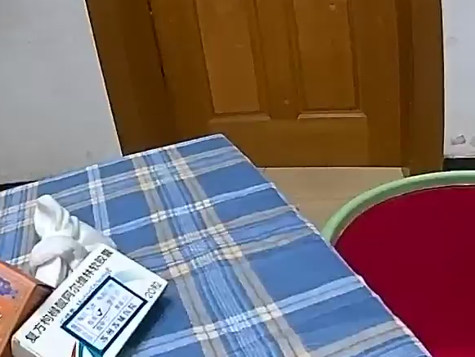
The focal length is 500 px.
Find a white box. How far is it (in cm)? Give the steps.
Position in the image: (81, 327)
Edges: (51, 292), (125, 342)
Apparent size = √((125 − 51)² + (342 − 292)²) = 89 px
True size ≈ 4.9 cm
Depth = focal length × true size / apparent size = 500 × 4.9 / 89 = 27.5 cm
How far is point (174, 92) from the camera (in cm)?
167.6
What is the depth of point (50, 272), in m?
0.303
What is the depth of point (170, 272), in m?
0.334
